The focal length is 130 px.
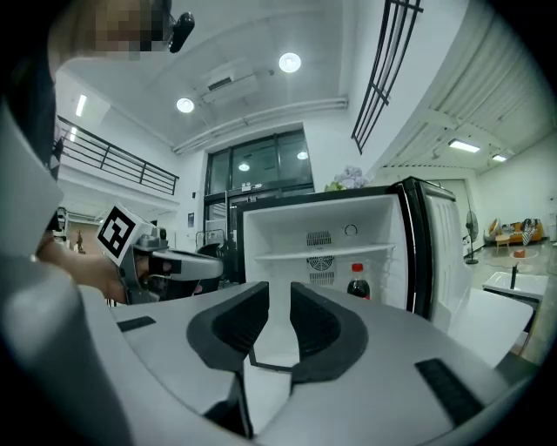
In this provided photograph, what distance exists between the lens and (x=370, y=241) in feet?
1.26

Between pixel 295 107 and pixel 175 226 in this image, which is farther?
pixel 175 226

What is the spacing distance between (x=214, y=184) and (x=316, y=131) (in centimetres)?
359.1

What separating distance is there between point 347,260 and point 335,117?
4418 millimetres

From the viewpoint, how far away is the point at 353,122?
2813 millimetres

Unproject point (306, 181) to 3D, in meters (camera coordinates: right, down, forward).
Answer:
(0.745, -1.052, 3.463)

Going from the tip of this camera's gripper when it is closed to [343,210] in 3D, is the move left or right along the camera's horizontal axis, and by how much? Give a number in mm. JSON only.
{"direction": "right", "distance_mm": 180}

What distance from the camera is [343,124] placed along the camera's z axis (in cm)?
305.6

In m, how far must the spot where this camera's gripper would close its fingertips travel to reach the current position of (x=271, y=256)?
0.23

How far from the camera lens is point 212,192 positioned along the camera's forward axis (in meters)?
4.07

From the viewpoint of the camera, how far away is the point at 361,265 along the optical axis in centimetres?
30.8

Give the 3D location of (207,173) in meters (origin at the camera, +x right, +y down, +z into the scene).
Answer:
(-2.496, -1.611, 4.092)

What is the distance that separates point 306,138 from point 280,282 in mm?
3899

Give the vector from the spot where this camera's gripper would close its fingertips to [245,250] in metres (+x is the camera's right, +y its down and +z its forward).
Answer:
(-0.076, 0.022, 0.208)

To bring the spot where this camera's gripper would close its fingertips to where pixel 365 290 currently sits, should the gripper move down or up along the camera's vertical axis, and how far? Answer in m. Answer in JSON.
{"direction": "down", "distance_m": 0.133}

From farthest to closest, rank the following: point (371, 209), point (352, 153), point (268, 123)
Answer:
point (268, 123), point (352, 153), point (371, 209)

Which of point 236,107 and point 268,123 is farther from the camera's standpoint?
point 268,123

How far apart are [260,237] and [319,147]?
3.63 metres

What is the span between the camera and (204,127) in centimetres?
355.4

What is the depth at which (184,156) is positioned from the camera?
166.99 inches

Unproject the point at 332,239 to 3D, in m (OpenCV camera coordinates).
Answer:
(0.197, 0.070, 0.461)

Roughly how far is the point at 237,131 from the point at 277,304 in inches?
194.77

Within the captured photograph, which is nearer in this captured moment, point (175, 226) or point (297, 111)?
point (297, 111)

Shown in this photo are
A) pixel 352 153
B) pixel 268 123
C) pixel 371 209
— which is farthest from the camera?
pixel 268 123

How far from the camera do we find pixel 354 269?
0.31m

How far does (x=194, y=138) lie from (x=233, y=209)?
2935 millimetres

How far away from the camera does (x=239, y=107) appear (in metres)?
3.15
